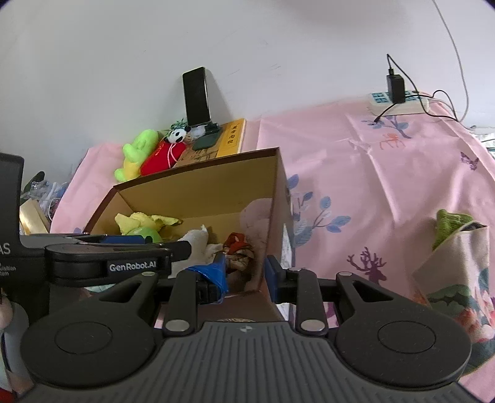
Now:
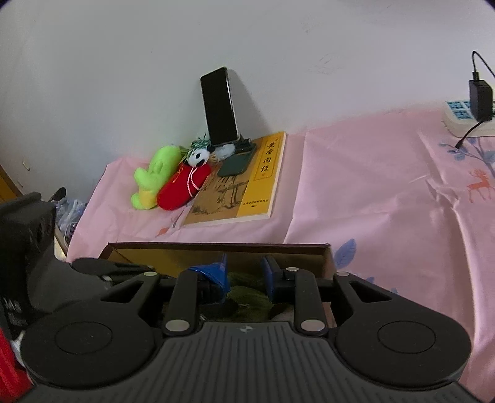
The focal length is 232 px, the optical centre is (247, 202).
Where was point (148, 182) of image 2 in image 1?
[134, 154]
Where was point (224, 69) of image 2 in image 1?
[203, 68]
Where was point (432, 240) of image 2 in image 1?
[352, 170]
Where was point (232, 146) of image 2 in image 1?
[203, 128]
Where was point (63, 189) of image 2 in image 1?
[42, 173]
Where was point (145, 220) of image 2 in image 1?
hidden
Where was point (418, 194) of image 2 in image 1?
[342, 148]
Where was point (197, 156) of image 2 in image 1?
[177, 134]
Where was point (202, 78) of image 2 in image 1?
[183, 75]
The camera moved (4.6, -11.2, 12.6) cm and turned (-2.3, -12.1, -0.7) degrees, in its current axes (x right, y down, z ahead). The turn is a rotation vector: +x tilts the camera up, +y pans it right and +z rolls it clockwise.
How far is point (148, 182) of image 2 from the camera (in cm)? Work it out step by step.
Same point in image 1: (134, 154)
Lens distortion: too large to triangulate
Depth ~ 50.4 cm
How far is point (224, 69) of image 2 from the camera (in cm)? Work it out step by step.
Same point in image 1: (203, 68)
Lens distortion: too large to triangulate
Depth ~ 41.8 cm
